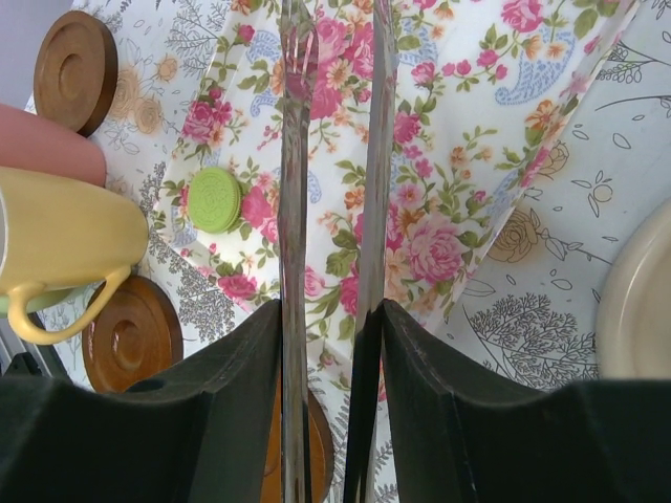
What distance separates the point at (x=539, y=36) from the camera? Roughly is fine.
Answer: 8 in
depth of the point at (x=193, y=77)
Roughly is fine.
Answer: 12 in
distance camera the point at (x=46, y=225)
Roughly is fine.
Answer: 10 in
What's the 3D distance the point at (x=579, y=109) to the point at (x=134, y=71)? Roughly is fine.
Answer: 13 in
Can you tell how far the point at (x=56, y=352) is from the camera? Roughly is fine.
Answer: 15 in
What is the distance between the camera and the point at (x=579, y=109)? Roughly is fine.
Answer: 7 in
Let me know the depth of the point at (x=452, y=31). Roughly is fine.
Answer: 8 in
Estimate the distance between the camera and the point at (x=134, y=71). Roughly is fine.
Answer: 13 in
